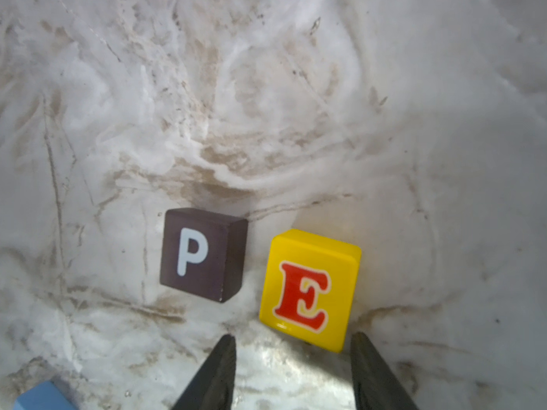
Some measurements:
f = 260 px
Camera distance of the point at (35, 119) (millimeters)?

159 millimeters

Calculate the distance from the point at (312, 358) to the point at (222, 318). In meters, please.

0.042 meters

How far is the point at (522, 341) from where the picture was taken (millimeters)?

76 millimeters

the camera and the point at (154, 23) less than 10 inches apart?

yes

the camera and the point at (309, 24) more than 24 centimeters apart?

no

